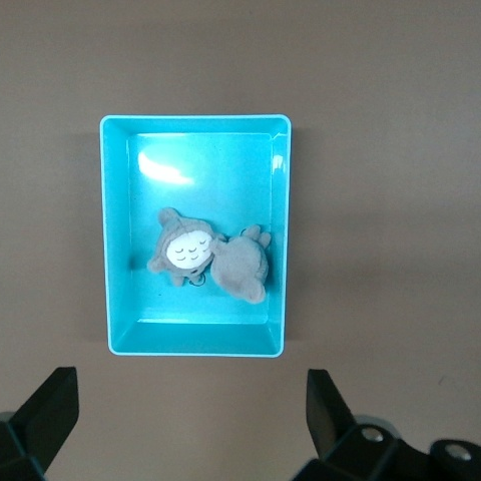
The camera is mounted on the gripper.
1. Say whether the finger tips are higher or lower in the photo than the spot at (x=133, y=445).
The finger tips are higher in the photo.
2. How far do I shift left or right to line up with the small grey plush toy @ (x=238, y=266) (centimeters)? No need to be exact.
Laterally, the small grey plush toy @ (x=238, y=266) lies away from the gripper tips by 4cm to the right.
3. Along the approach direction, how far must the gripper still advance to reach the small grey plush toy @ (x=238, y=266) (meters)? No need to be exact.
The small grey plush toy @ (x=238, y=266) lies ahead of the gripper tips, along the gripper axis, by 0.38m.
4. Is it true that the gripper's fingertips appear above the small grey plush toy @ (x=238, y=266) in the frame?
No.
